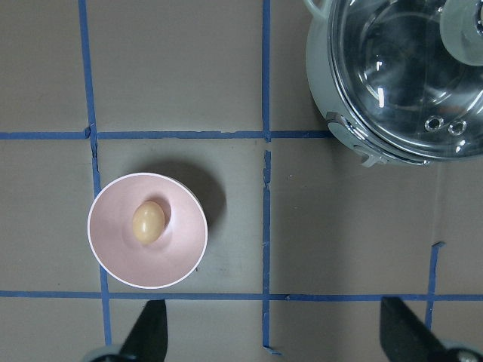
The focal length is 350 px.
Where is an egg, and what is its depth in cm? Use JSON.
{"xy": [148, 218], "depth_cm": 45.9}
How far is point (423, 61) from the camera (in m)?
0.412
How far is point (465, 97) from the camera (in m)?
0.404
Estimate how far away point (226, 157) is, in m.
0.484
